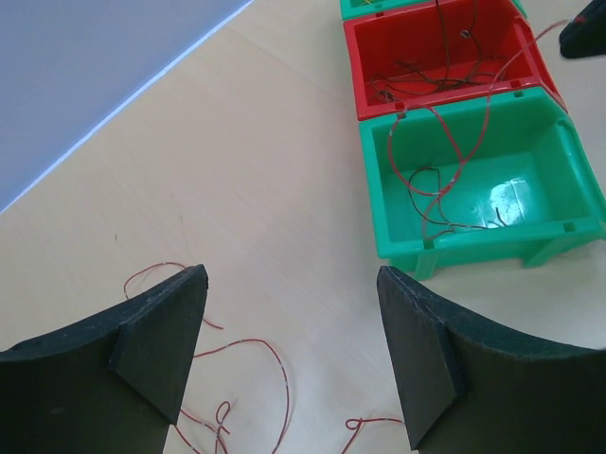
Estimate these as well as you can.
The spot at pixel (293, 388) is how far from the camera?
12.2 inches.
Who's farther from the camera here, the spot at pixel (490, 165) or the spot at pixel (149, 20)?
The spot at pixel (149, 20).
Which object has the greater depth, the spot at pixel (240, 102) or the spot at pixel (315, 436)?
The spot at pixel (240, 102).
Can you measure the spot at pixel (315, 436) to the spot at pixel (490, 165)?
11.2 inches.
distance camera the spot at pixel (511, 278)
12.0 inches.
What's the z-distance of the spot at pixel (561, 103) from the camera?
11.9 inches.
